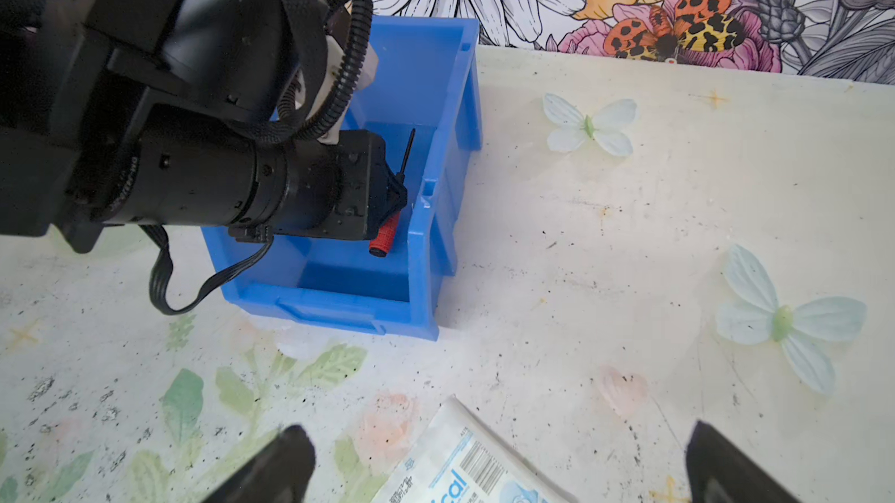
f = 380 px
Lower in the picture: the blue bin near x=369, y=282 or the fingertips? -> the fingertips
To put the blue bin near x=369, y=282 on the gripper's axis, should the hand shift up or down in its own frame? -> down
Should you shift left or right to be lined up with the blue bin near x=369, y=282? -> left
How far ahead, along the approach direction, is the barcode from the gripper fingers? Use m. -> 0.099
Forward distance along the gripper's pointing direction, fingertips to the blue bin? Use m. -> 0.214
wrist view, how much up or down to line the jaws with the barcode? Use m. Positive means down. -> +0.165
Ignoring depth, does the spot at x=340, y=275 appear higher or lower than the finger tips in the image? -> higher
